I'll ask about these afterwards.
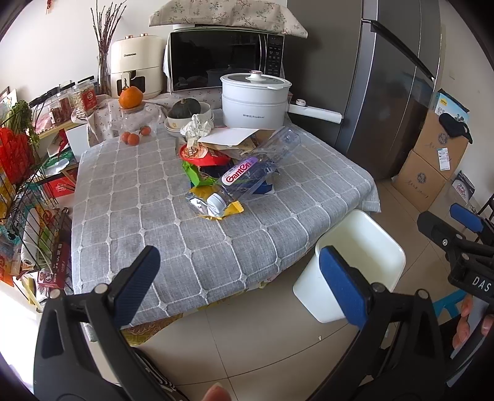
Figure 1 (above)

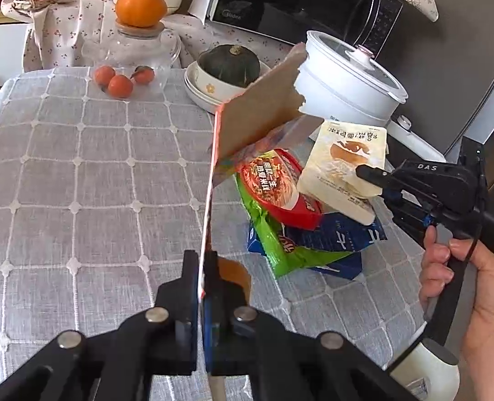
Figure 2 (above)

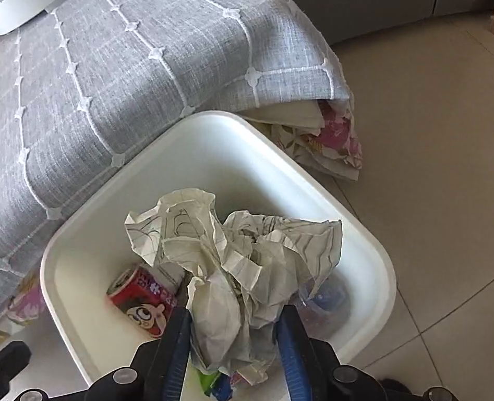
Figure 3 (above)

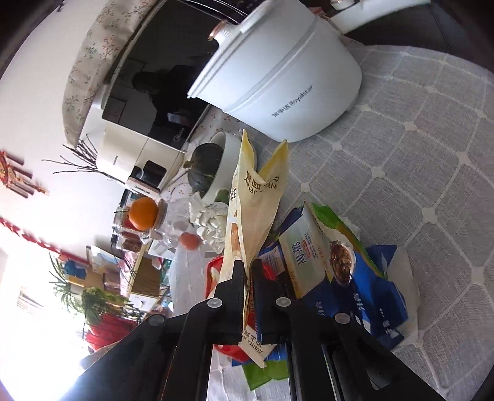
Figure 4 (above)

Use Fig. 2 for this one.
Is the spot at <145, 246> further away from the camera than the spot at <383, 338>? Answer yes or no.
No
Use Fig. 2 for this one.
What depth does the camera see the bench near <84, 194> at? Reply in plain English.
Approximately 0.268 m.
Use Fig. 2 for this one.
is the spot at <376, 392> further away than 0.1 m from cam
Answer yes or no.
No
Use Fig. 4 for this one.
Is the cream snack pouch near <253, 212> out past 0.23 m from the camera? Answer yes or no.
No
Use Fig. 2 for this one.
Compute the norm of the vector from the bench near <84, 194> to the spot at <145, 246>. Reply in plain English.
Looks like 0.091 m.
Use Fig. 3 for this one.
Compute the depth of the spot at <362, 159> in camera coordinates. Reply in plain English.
I'd estimate 0.501 m.
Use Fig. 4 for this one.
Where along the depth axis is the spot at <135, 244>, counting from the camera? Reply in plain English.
Somewhere near 0.757 m.
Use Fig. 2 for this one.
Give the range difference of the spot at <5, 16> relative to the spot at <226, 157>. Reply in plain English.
The spot at <5, 16> sits 0.193 m further back.
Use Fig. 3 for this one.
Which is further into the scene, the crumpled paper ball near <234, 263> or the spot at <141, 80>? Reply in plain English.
The spot at <141, 80> is further.
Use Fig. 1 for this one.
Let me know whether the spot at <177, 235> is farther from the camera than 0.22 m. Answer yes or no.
Yes
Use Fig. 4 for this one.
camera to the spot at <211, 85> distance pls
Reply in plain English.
Roughly 0.176 m.
